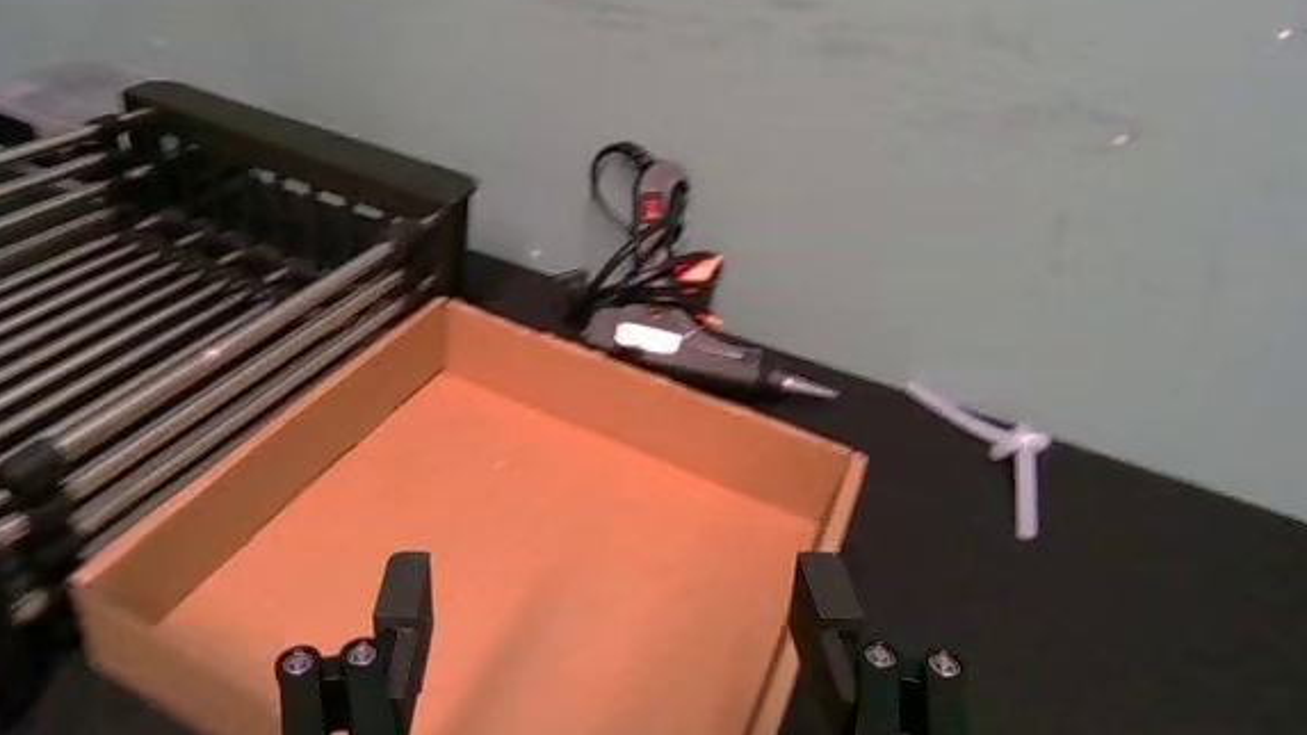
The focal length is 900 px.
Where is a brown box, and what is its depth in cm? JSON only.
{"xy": [610, 519], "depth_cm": 36.9}
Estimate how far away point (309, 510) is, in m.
0.353
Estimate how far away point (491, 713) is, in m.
0.288
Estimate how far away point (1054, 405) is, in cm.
43.9
